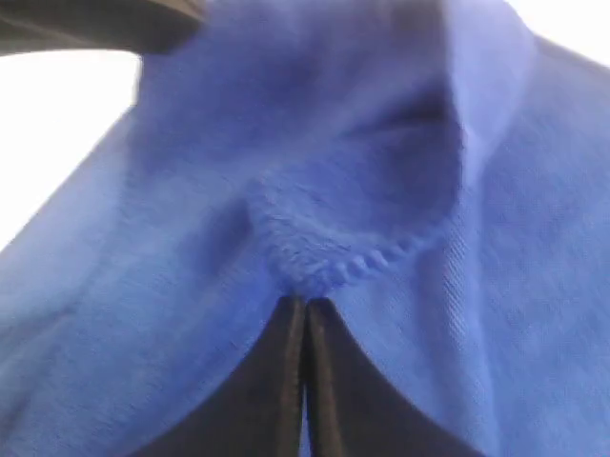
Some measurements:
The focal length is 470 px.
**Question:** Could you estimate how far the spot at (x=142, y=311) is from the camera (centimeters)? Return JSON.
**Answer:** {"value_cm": 18.5}

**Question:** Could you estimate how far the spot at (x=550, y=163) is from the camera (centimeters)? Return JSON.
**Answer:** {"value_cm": 16.6}

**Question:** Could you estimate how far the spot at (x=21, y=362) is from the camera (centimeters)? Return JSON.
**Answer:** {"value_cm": 19.2}

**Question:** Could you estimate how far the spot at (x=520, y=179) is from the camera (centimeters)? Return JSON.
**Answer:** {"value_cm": 16.7}

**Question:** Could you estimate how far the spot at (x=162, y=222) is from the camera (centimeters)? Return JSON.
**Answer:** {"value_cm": 20.0}

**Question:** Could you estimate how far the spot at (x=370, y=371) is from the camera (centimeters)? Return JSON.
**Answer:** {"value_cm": 8.3}

